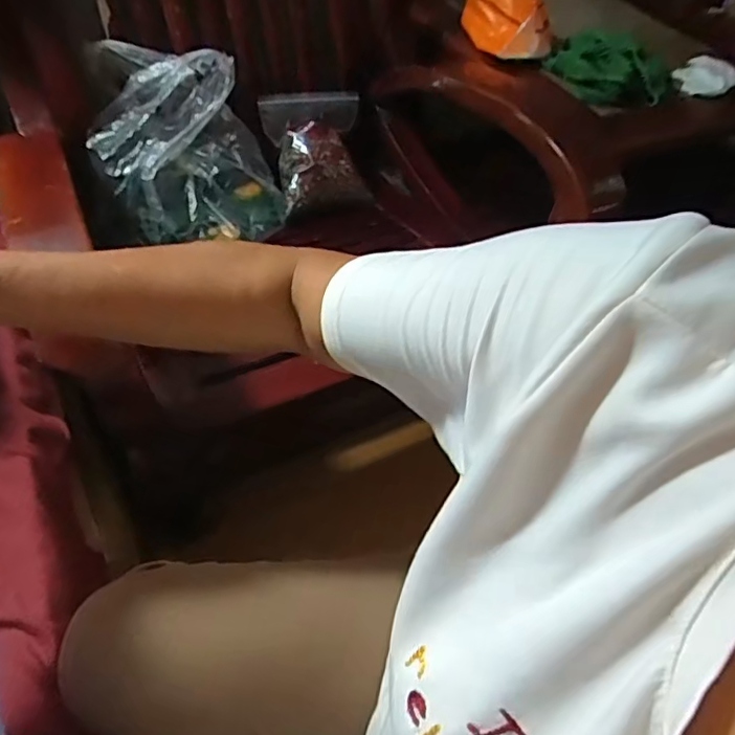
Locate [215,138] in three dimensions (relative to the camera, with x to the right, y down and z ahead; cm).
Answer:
(-23.1, -34.7, 91.5)

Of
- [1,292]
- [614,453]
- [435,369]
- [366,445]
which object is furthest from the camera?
[366,445]

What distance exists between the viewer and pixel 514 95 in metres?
0.834

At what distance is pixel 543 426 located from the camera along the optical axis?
0.246m

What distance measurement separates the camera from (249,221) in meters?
0.954

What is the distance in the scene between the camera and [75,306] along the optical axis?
381 mm

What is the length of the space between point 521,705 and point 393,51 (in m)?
0.983

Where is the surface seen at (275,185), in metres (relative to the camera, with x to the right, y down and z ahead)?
(-0.152, -0.302, 1.000)

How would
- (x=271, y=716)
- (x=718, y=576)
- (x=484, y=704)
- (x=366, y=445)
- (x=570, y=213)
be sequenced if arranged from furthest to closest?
1. (x=366, y=445)
2. (x=570, y=213)
3. (x=271, y=716)
4. (x=484, y=704)
5. (x=718, y=576)

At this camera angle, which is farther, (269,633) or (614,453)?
(269,633)

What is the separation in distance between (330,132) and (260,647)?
2.709 ft

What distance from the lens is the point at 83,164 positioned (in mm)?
830

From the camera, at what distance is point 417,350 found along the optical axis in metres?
0.322

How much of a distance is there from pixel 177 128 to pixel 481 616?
0.793m

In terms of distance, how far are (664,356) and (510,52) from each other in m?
0.762

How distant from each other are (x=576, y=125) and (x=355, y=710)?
0.738 metres

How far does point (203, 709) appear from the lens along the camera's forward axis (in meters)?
0.417

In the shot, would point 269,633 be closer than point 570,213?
Yes

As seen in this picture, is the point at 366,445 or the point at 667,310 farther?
the point at 366,445

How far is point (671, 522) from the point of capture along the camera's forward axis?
0.687 ft

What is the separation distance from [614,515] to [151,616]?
0.328 metres

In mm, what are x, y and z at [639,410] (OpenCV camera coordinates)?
(99, 16, 219)

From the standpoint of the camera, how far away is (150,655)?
0.411m
